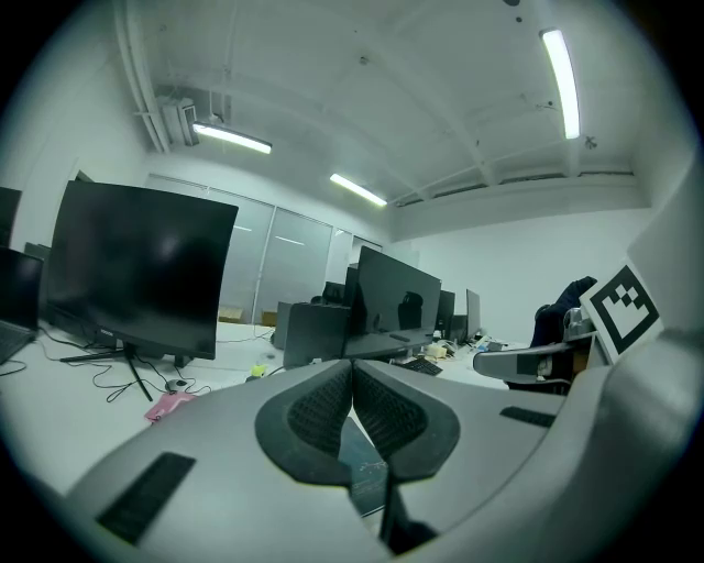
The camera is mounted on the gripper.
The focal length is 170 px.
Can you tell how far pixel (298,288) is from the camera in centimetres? 312 centimeters.
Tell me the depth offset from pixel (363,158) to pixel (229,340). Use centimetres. -234 centimeters.
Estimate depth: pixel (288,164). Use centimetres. 290 centimeters.
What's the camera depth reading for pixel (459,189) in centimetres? 324 centimeters.
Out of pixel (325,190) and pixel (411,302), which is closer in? Pixel (411,302).
